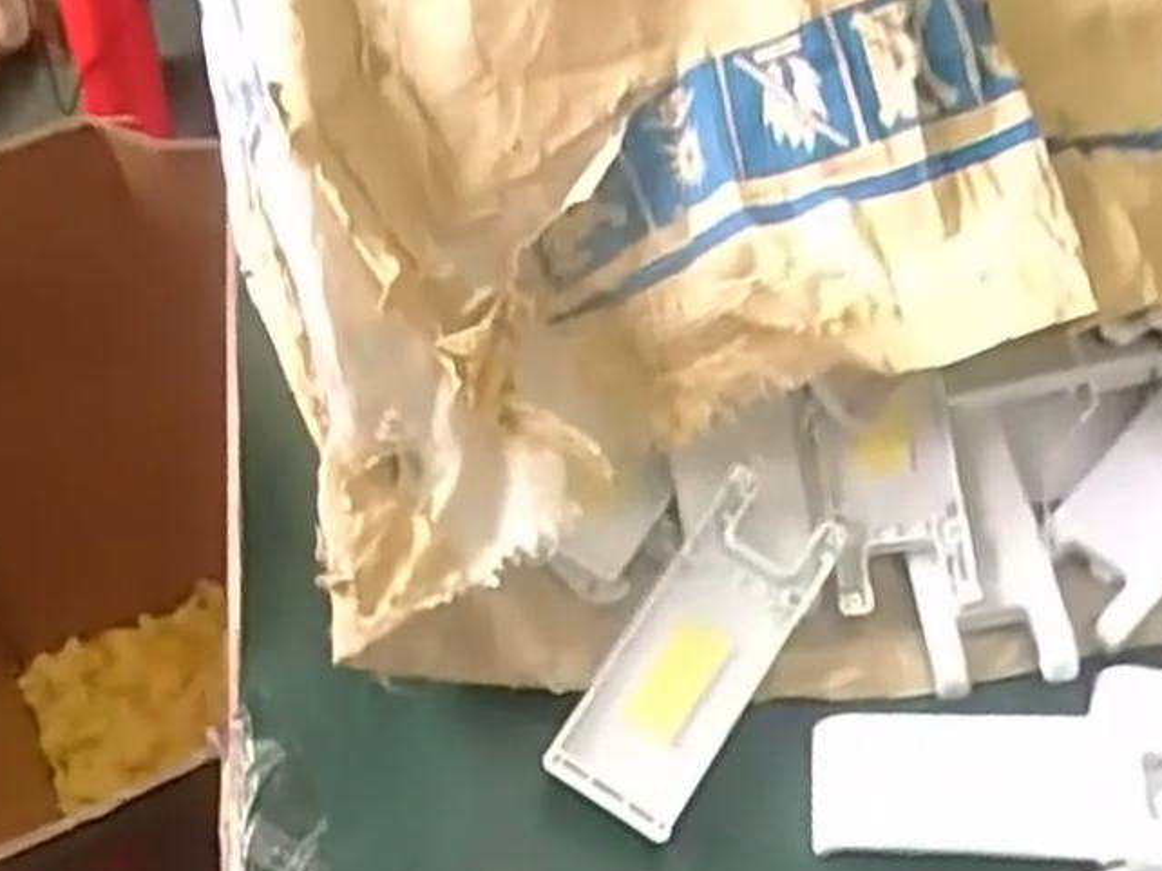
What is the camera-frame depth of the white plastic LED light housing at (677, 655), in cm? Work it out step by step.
Edges: (837, 522), (641, 836)
Actual size parallel to the image plane ≈ 10.4 cm
Apparent size = √((837 − 641)² + (836 − 522)²) = 370 px
Focal length ≈ 1390 px
Distance = focal length × actual size ÷ apparent size = 1390 × 10.4 ÷ 370 = 39.1 cm
